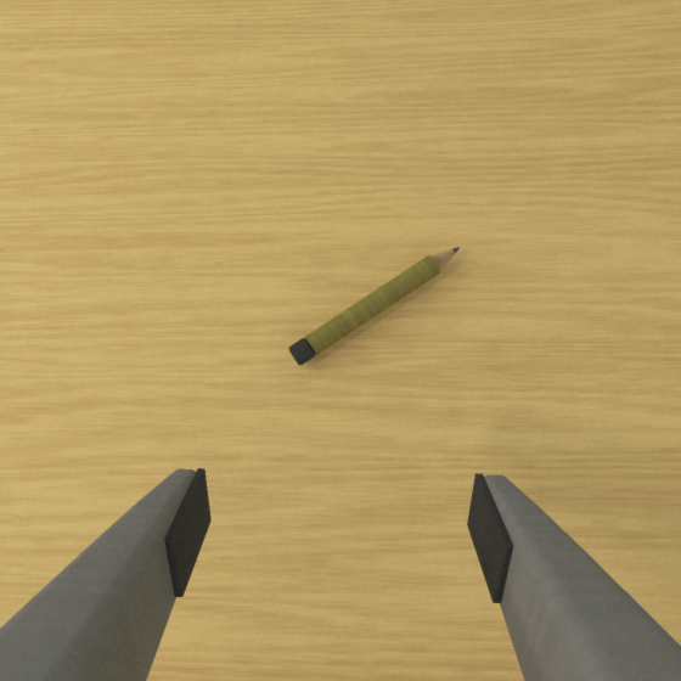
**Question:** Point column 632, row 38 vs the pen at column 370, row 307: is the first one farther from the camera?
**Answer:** yes

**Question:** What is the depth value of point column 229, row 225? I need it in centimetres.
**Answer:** It's 21.9 centimetres away.

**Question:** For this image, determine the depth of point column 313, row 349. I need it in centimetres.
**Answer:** The camera is 19.3 centimetres from point column 313, row 349.

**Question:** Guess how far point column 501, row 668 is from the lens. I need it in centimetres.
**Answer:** 16.7 centimetres from the camera.

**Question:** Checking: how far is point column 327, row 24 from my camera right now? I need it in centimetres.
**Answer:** The camera is 24.8 centimetres from point column 327, row 24.

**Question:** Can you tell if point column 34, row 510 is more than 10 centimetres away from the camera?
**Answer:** yes

